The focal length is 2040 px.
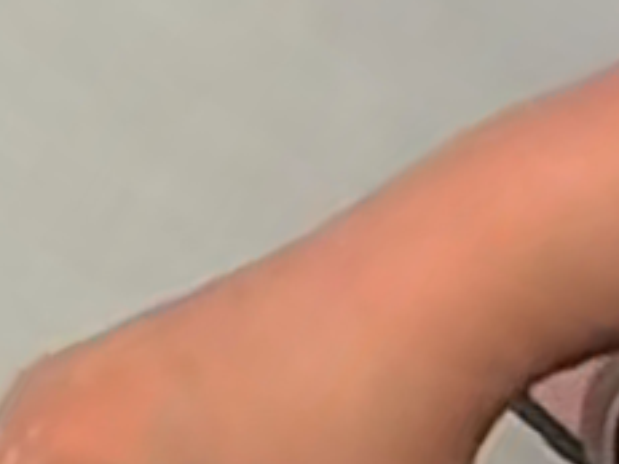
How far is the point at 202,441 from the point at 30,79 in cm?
66.6

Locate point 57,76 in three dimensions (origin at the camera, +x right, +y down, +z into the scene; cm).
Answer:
(-12.6, -7.8, 101.4)

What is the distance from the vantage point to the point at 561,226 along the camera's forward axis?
371 mm

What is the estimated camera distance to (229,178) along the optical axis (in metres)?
0.979

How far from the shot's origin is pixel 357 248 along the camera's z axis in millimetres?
381

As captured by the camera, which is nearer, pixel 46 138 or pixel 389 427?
pixel 389 427

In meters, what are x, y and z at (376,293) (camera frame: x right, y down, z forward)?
(0.012, 0.011, 0.373)

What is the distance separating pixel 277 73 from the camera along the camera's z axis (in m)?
1.024

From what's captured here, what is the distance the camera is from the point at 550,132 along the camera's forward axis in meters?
0.385

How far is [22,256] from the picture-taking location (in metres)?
0.953

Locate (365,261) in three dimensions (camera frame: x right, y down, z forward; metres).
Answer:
(0.010, 0.005, 0.378)

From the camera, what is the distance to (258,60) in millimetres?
1031

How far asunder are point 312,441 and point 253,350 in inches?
0.78

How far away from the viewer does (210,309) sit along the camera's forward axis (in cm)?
38.2

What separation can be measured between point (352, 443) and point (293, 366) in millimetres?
18

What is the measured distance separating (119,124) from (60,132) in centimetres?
2.9

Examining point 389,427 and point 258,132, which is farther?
point 258,132

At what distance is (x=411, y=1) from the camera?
1095 mm

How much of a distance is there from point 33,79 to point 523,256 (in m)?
0.669
